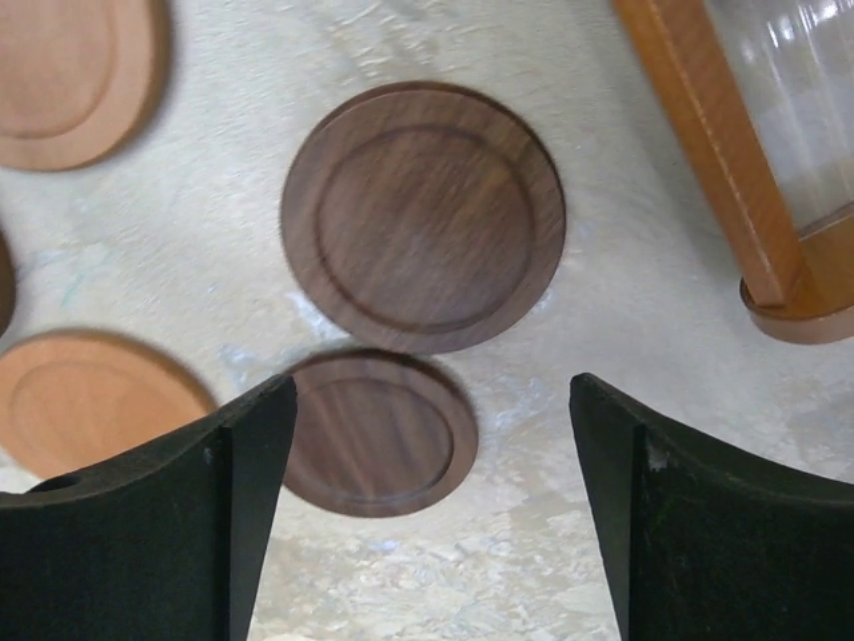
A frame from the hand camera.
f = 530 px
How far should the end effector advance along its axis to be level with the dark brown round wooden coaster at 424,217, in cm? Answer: ~4.7 centimetres
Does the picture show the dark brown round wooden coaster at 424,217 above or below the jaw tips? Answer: above
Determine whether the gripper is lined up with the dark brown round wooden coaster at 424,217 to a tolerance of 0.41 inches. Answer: no
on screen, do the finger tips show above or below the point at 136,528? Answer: above
